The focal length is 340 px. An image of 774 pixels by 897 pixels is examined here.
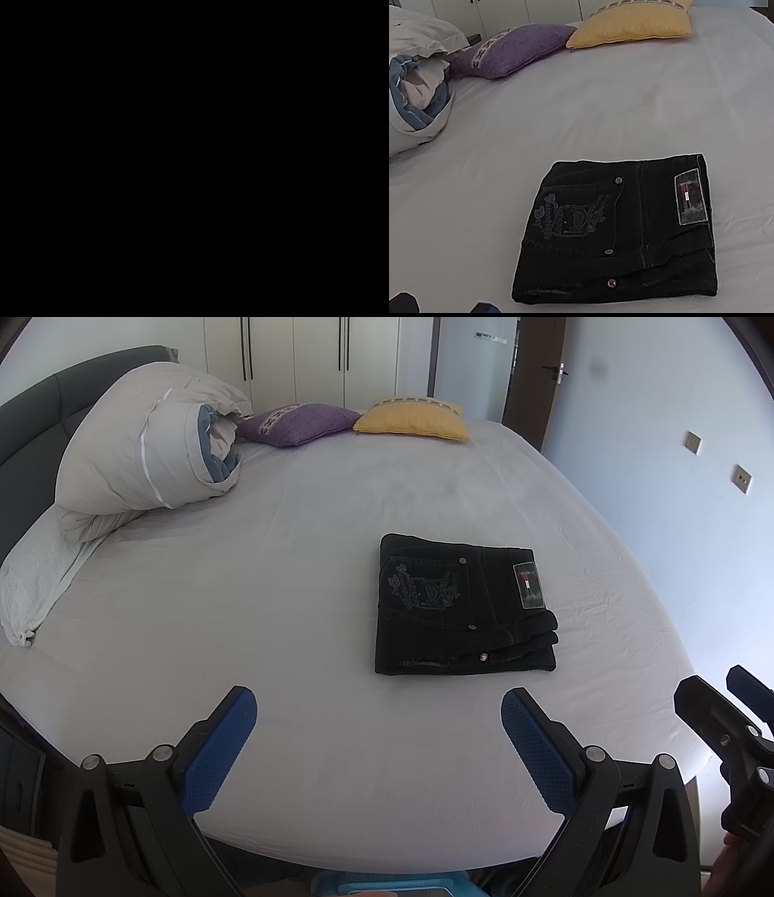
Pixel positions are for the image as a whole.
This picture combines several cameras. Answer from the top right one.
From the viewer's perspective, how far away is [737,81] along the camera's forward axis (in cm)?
70.6

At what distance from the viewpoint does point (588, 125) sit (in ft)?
2.268

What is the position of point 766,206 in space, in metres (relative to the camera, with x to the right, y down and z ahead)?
(0.240, 0.063, 0.398)

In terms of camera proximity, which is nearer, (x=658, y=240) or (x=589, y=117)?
(x=658, y=240)

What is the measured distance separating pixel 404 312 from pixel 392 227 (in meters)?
0.536

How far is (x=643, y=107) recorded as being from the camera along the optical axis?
2.294 feet

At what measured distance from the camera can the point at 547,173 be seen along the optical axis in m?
0.593

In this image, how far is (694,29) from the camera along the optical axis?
3.647 ft

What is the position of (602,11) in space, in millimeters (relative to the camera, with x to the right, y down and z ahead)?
(58, -553, 1228)

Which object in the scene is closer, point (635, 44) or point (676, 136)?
point (676, 136)

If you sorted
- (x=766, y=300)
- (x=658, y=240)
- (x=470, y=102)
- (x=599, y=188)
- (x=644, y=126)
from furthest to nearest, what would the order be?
(x=470, y=102)
(x=644, y=126)
(x=599, y=188)
(x=658, y=240)
(x=766, y=300)

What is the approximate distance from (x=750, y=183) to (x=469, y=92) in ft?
3.044

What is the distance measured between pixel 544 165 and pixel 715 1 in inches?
132.34

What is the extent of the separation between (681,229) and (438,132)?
74.6cm

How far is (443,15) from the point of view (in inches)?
101.27

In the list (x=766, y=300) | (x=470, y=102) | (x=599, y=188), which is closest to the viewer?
(x=766, y=300)

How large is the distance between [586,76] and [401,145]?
1.701 feet

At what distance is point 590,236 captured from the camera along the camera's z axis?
41.4cm

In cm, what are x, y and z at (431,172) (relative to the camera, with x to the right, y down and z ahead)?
(-33.7, 2.7, 71.8)

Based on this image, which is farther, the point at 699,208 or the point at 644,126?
the point at 644,126

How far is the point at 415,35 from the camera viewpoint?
978 millimetres

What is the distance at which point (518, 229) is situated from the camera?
49.7 centimetres

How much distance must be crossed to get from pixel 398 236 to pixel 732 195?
0.576 m
